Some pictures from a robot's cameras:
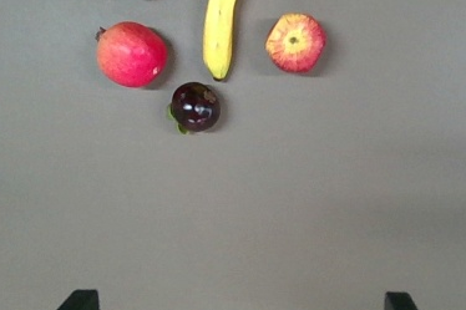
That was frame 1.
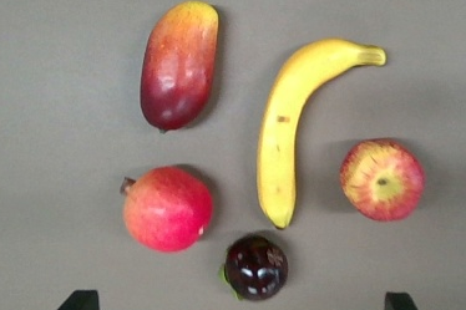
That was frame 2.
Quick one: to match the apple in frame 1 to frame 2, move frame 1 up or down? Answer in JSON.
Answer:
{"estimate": "down"}
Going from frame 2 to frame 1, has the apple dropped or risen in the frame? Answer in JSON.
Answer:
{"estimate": "risen"}
